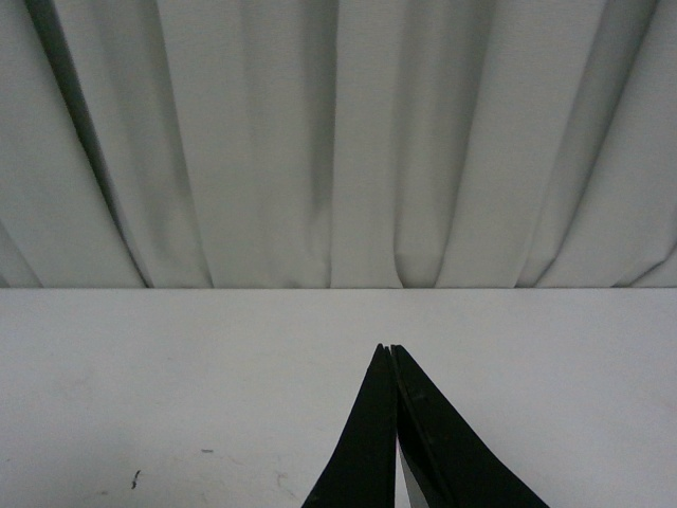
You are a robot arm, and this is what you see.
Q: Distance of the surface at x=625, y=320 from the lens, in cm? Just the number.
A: 49.3
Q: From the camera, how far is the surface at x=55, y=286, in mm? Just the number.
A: 530
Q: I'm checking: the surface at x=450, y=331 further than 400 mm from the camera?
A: yes
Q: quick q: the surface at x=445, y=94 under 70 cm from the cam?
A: yes
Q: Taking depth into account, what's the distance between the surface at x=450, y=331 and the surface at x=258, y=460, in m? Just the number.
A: 0.247
